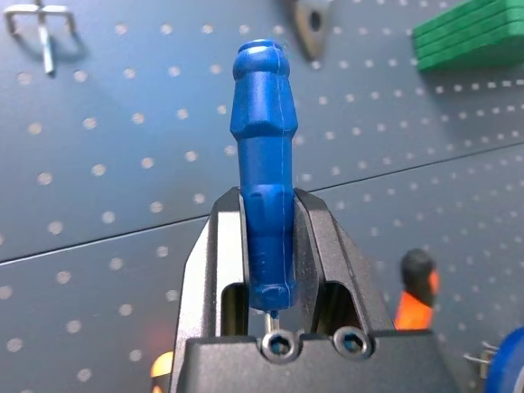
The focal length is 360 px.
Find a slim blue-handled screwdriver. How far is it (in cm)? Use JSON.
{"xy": [264, 120], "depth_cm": 16.2}
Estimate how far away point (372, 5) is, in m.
0.275
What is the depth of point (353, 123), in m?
0.254
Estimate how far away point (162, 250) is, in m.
0.188
